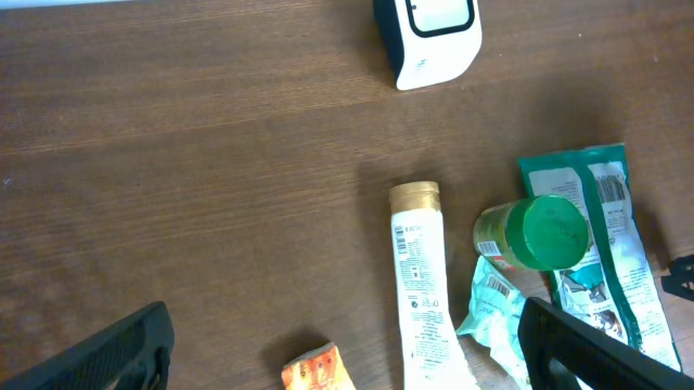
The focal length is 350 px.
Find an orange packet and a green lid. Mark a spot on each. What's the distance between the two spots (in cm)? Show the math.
Orange packet: pixel (317, 372), depth ~ 29.9 cm
Green lid: pixel (545, 226), depth ~ 30.2 cm
Difference in the image plane ~ 23.3 cm
Depth difference = 30.2 - 29.9 = 0.3 cm
Total distance = sqrt(difference in the image plane**2 + depth difference**2) = sqrt(23.3**2 + 0.3**2) = 23.3 cm
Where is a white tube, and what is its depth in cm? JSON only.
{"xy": [437, 369], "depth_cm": 30.7}
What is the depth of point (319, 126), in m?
0.374
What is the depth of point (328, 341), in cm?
33.3
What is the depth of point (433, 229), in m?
0.324
